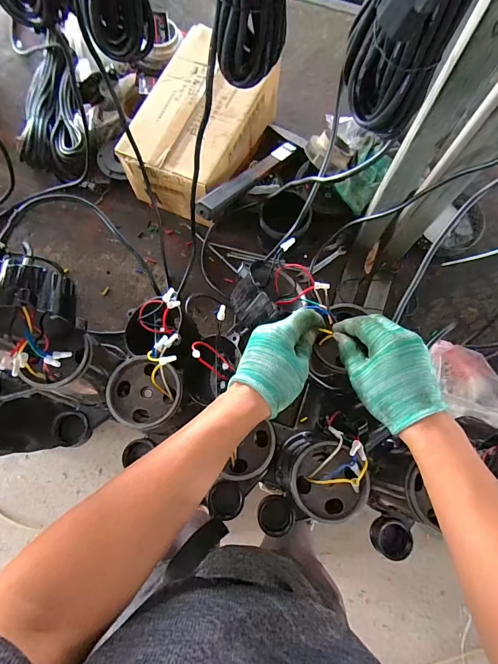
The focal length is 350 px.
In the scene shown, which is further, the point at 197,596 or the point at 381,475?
the point at 381,475

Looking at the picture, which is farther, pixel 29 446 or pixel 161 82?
pixel 29 446

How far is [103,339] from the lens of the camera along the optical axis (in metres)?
0.643

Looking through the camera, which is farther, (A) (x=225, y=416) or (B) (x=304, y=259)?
(B) (x=304, y=259)

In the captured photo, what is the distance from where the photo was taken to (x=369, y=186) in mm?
648

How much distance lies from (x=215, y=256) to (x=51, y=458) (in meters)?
1.081

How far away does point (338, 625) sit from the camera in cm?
37.5

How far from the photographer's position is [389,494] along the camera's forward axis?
53.6 centimetres

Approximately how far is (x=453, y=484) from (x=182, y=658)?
0.841 ft

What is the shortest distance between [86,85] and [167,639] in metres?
0.899

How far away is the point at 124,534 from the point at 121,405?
7.50 inches

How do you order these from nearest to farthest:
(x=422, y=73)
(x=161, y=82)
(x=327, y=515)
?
1. (x=422, y=73)
2. (x=327, y=515)
3. (x=161, y=82)

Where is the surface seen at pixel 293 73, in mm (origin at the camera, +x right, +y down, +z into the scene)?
(101, -581, 795)

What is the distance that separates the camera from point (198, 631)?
0.866 ft

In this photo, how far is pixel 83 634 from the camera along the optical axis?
0.260 metres

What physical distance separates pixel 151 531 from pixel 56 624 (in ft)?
0.269

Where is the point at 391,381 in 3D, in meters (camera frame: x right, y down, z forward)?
(0.142, 0.049, 0.354)

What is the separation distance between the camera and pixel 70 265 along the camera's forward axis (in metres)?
0.692

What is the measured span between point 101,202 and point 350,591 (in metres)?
1.422

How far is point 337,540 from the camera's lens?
1259mm

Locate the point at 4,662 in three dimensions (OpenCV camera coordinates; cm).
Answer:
(-15.0, 20.3, 21.7)

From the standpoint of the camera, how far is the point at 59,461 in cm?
129.5

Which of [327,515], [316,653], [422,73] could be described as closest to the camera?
[422,73]
